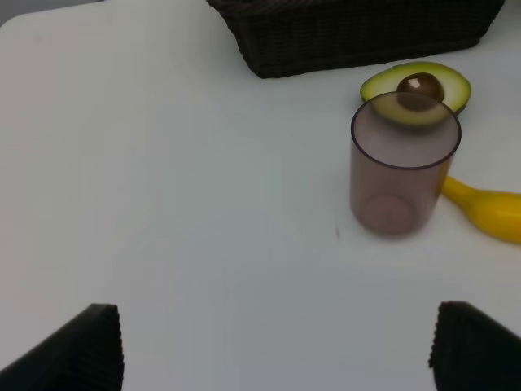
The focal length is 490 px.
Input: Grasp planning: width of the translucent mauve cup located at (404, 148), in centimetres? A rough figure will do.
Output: 6 centimetres.
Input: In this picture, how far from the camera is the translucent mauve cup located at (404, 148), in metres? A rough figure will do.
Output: 0.34 metres.
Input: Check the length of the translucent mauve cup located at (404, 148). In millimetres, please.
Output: 101 millimetres.
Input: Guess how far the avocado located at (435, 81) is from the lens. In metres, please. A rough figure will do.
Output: 0.41 metres.
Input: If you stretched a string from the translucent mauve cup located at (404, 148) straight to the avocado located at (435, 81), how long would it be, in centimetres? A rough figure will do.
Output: 10 centimetres.
